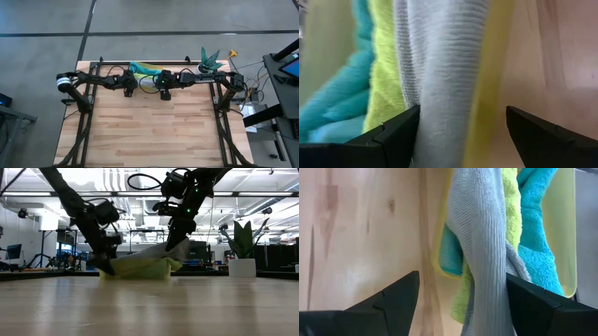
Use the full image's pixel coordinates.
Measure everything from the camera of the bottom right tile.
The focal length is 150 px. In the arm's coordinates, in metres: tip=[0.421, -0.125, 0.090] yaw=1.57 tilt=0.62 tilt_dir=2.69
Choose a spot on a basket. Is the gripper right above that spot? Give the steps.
Basket: pixel (567, 238)
Spot straight below the gripper: (433, 278)
Gap right in the picture: about 0.182 m
Gap up in the picture: about 0.057 m
Picture right, in the arm's axes = (cos(yaw), sin(yaw)) = (cos(1.57), sin(1.57)) = (0.001, 1.000)
Picture up, in the arm's axes = (-sin(yaw), cos(yaw)) = (-1.000, 0.001)
Move = gap right * picture right + gap up * picture up = 0.182 * (0.001, 1.000) + 0.057 * (-1.000, 0.001) = (-0.057, 0.182) m
New position = tip + move = (0.421, -0.125) + (-0.057, 0.182) = (0.364, 0.057) m
Distance to move = sqrt((-0.057)^2 + 0.182^2) = 0.191 m
Lined up (within 0.02 m)? 0.191 >= 0.02, so no
